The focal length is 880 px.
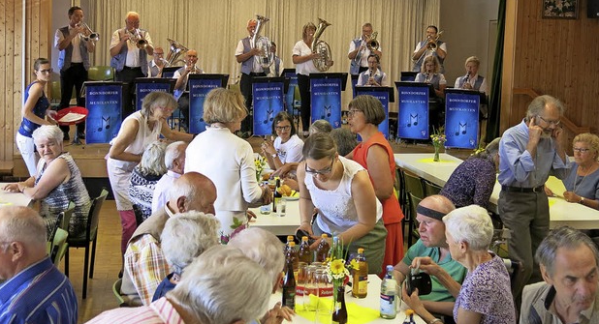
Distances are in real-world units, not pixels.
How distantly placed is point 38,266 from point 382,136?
2845 mm

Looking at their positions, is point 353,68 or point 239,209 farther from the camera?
point 353,68

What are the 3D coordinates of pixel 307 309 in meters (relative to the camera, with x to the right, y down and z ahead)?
(0.04, 0.69, 4.14)

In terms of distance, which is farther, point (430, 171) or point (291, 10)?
point (291, 10)

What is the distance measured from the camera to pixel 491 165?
5907 millimetres

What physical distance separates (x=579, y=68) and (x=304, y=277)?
9.91 m

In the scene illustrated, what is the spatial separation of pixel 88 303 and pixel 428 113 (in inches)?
265

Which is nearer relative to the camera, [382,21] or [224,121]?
[224,121]

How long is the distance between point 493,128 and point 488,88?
10.8 ft

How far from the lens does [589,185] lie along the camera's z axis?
7.06 m

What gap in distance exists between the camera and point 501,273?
3874 mm

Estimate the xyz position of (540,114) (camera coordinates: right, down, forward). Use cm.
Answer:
(156, -31, 574)

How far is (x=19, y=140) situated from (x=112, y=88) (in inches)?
78.2

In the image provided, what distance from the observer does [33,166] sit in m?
9.01

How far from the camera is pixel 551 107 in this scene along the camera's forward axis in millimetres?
5705

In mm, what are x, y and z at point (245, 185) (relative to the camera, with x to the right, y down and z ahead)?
(-312, 135, 5128)

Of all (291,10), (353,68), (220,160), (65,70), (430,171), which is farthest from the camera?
(291,10)

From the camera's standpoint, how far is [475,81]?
1272 centimetres

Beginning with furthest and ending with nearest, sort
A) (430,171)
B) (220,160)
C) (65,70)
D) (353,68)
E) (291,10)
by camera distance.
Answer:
(291,10), (353,68), (65,70), (430,171), (220,160)

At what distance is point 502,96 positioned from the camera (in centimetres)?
1304

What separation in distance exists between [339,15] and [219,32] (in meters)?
2.38

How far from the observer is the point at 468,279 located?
3.87m

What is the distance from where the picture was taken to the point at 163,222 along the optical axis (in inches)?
164
